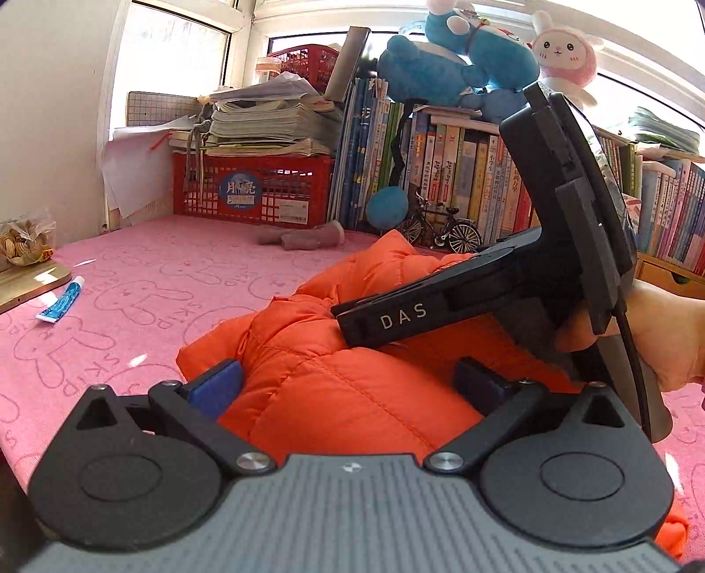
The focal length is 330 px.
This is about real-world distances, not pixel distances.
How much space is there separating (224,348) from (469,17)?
67.5 centimetres

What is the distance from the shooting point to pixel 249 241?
1.657 feet

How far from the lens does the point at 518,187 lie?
20.57 inches

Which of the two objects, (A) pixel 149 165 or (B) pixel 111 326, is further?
(A) pixel 149 165

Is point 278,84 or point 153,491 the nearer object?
point 153,491

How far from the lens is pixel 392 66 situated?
495 millimetres

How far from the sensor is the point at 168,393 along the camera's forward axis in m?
0.08

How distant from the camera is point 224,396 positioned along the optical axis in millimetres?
114

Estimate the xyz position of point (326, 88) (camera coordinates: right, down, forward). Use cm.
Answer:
(-4.4, -34.9, 51.2)

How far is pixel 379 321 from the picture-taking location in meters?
0.15

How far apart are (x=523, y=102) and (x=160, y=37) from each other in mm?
778

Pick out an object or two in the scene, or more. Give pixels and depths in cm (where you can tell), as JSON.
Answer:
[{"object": "pink bunny-print cloth", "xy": [146, 291], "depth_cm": 29.8}, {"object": "red crate", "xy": [251, 190], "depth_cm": 61.0}, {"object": "orange quilted puffer jacket", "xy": [335, 379]}]

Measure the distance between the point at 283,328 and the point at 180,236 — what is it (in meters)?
0.44

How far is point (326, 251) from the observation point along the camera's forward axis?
493 millimetres

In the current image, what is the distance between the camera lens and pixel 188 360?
0.14 metres

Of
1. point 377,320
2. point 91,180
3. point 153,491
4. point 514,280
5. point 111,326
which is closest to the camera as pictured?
point 153,491

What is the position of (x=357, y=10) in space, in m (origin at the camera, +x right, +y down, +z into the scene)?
(0.014, -0.693, 0.619)

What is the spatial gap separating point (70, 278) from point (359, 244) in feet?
1.43
